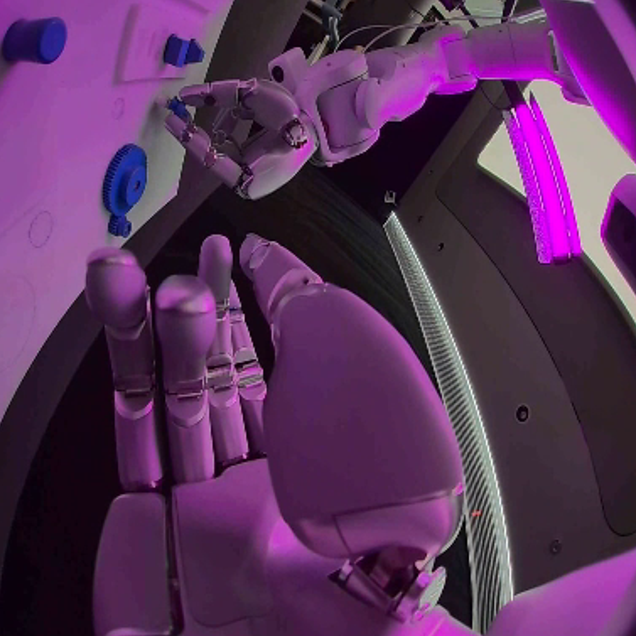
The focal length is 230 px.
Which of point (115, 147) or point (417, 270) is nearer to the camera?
point (115, 147)

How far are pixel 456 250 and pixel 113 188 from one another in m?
2.337

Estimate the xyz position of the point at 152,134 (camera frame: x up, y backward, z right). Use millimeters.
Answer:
(171, -179, -180)

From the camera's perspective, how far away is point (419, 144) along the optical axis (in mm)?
2405

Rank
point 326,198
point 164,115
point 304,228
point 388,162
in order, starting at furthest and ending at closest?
point 388,162 > point 326,198 > point 304,228 > point 164,115

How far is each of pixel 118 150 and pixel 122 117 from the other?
0.092 feet

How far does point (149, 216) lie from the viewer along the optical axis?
25.8 cm

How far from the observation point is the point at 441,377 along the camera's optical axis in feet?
5.390

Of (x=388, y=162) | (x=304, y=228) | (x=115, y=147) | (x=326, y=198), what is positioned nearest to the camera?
(x=115, y=147)

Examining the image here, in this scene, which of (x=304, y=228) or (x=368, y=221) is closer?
(x=304, y=228)

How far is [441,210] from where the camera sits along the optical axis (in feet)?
7.205

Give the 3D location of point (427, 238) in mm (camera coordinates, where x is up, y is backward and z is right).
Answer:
(678, -2260, 1193)

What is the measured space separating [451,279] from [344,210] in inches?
45.45

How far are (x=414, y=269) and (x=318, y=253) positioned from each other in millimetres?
1386

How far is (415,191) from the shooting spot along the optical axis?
2664 mm

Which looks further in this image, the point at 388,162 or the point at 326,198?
the point at 388,162

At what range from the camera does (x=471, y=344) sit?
1.507 metres

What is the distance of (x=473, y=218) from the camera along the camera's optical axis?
1.803 metres

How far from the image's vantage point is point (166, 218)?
0.353m

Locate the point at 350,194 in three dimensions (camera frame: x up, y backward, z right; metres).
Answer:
(1.242, -2.711, 0.426)

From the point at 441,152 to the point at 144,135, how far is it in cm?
327.7

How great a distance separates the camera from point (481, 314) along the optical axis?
1505mm

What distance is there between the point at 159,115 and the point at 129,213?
0.102m
